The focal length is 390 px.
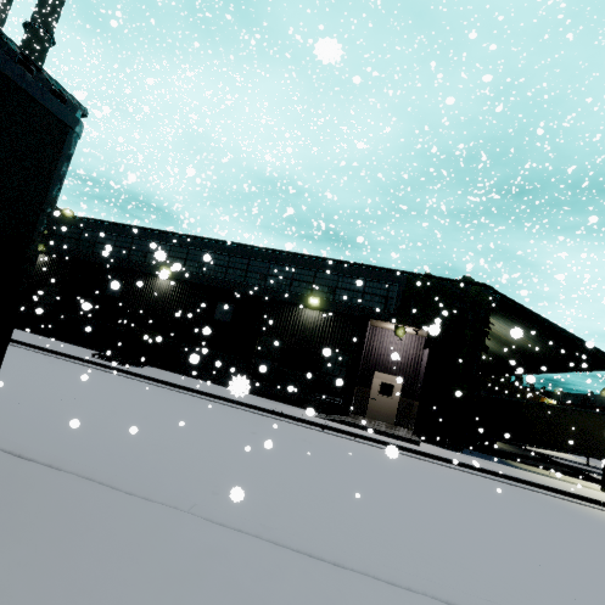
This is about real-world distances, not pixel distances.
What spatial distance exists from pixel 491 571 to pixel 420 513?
2.16 metres

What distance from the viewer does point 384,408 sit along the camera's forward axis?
21106mm

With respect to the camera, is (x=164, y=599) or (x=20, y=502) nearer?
(x=164, y=599)

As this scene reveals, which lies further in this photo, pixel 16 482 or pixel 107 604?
pixel 16 482

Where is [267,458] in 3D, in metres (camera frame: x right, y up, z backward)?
(-0.88, -3.81, -9.42)

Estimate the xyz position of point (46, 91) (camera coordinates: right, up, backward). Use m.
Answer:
(-1.89, 1.55, -2.77)

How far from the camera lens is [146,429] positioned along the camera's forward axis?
30.2 feet

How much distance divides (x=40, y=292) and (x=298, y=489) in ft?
45.6

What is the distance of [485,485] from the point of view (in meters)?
13.3

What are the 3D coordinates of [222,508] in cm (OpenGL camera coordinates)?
(-123, -313, -582)

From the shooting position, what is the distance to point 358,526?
660cm

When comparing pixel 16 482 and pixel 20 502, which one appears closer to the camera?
pixel 20 502

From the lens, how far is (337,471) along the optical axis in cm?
992

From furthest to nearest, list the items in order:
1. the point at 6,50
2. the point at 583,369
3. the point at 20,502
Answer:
the point at 583,369 > the point at 20,502 > the point at 6,50

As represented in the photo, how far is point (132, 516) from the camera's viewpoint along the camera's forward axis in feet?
14.0

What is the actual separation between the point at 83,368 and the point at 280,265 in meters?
10.9

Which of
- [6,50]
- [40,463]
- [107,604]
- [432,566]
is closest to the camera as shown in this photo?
[6,50]

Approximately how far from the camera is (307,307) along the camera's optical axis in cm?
2067

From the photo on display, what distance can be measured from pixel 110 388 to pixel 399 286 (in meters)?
14.0

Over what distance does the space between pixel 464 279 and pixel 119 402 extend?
53.1 feet

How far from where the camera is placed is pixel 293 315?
2071 centimetres

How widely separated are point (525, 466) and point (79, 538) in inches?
813

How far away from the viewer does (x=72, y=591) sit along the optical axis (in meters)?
2.91
